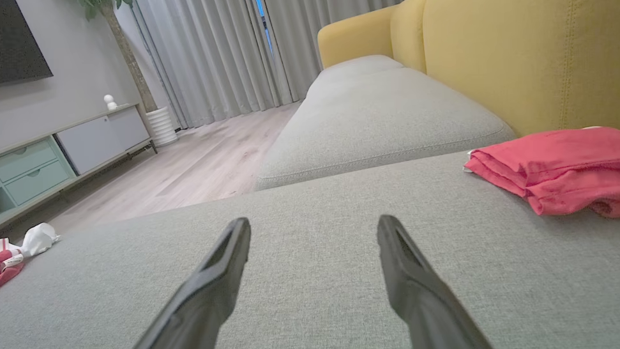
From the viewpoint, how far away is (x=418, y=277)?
76mm

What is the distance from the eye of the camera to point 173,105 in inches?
157.38

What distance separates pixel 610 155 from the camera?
253mm

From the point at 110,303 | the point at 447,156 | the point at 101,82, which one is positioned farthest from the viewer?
the point at 101,82

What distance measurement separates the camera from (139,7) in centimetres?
363.1

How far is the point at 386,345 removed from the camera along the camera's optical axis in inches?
7.59

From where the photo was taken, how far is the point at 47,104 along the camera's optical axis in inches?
97.34

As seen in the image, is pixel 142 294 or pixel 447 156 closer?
pixel 142 294

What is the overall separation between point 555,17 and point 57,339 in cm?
77.6

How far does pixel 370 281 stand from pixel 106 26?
13.093ft

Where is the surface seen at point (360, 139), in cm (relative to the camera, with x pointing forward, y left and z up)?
(68.0, -10.7, 7.3)

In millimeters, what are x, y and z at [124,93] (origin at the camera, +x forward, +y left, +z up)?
(3283, 1912, 828)

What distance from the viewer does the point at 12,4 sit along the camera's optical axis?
2.270m

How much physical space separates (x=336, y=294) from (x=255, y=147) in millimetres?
2157

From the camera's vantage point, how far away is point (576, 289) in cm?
19.5

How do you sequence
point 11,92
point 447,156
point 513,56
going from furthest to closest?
point 11,92
point 513,56
point 447,156

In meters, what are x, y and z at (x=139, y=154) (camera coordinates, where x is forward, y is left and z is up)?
(3.279, 1.772, 0.206)

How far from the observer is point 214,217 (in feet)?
1.431

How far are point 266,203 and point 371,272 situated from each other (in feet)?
0.712

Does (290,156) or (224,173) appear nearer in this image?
(290,156)

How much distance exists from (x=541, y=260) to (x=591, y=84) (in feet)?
1.447

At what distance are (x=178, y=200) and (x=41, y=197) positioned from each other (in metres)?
0.995

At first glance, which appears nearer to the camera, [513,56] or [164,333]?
[164,333]
